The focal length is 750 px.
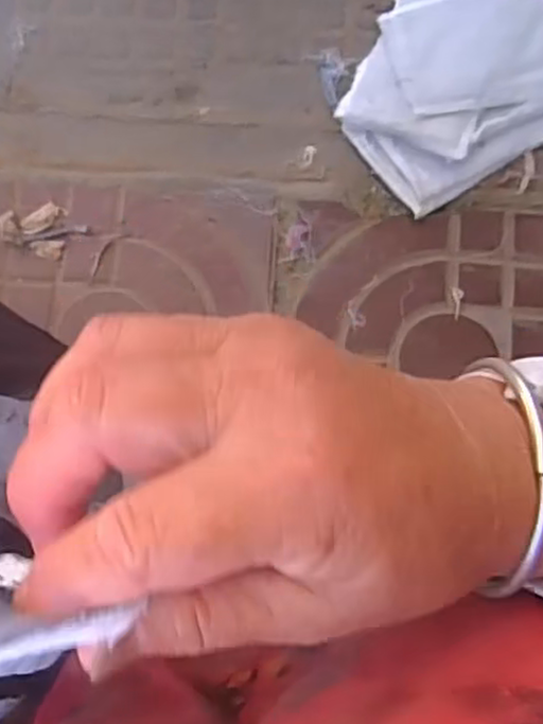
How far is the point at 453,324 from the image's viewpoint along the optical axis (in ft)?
2.197

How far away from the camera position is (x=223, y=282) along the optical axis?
0.665m

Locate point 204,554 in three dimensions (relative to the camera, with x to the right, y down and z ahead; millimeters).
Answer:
(-13, 37, 142)

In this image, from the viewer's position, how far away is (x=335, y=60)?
72.5 centimetres

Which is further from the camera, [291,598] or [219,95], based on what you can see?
[219,95]

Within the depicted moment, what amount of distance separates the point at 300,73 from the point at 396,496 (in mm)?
646

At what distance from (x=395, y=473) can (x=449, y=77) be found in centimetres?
59.5

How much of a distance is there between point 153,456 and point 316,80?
64.3 centimetres

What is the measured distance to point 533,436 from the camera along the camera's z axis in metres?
0.192

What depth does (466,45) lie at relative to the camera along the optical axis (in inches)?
26.90

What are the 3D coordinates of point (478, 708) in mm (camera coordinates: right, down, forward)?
(50, 84, 181)

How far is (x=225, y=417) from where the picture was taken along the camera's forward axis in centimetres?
15.3

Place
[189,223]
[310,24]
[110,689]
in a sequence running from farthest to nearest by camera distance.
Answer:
[310,24]
[189,223]
[110,689]

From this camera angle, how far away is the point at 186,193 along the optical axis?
2.233ft

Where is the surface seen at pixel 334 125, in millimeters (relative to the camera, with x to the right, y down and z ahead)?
(56, -216, 718)

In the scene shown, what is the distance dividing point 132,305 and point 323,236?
18.3 centimetres

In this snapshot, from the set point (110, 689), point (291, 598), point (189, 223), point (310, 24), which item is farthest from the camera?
point (310, 24)

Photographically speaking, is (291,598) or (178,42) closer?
(291,598)

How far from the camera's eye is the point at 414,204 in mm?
678

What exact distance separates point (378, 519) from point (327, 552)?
1.2cm

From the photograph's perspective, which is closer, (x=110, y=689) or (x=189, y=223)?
(x=110, y=689)

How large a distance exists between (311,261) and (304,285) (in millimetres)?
23

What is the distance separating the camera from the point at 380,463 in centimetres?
15.5
